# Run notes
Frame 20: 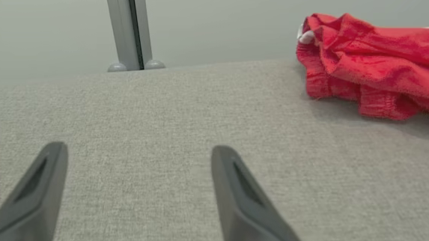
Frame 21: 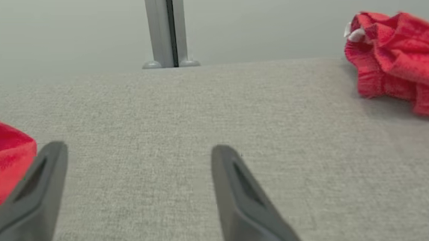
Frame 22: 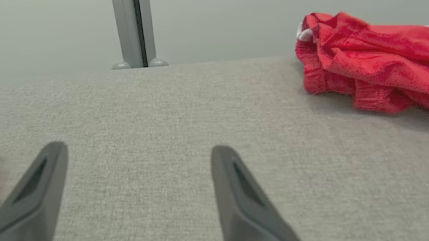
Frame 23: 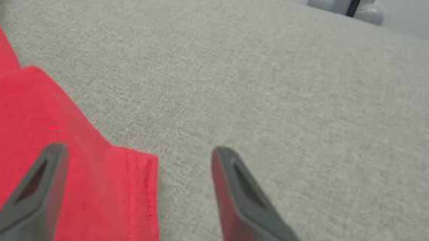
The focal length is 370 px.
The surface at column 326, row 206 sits 18.5 centimeters from the camera.
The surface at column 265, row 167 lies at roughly 19.6 centimeters from the camera.
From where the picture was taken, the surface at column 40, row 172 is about 8.6 centimeters away.
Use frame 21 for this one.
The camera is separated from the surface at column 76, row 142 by 26.7 centimeters.
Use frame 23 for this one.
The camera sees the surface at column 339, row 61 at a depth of 27.8 centimeters.
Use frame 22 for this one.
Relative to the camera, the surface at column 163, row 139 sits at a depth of 26.5 centimeters.
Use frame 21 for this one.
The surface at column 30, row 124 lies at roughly 29.6 centimeters from the camera.
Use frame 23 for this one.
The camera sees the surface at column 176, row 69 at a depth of 24.6 centimeters.
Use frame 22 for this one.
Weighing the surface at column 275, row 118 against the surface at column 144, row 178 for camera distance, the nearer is the surface at column 144, row 178.
